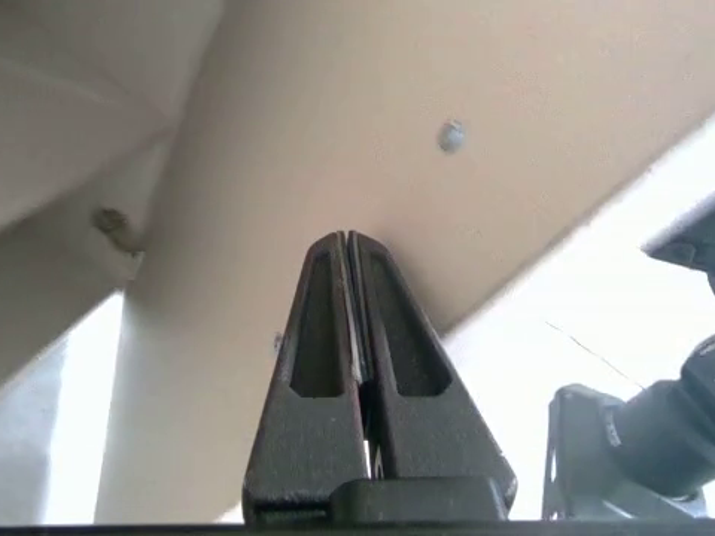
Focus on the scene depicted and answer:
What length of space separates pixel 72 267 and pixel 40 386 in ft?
0.57

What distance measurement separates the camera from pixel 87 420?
24.67 inches

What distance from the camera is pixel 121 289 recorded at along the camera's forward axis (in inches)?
24.03

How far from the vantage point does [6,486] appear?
1.738 feet

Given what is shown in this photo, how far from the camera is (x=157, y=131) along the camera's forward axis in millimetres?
452

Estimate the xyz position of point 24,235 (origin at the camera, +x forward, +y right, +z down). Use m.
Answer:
(0.596, -0.440, -0.043)

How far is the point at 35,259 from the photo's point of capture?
588mm

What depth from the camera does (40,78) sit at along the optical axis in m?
0.40

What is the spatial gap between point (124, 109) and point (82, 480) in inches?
18.48

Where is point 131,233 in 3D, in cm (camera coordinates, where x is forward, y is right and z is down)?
(54.9, -26.8, -4.2)

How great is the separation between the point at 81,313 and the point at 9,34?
1.056 ft

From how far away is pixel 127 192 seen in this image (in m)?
0.52

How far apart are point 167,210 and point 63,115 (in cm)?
12.9

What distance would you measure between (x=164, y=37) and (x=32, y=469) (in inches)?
20.86

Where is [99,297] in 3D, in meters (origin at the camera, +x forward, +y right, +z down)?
(0.609, -0.343, 0.038)

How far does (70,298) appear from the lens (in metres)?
0.59

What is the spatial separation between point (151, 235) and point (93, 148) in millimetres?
152

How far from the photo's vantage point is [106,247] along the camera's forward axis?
1.892ft
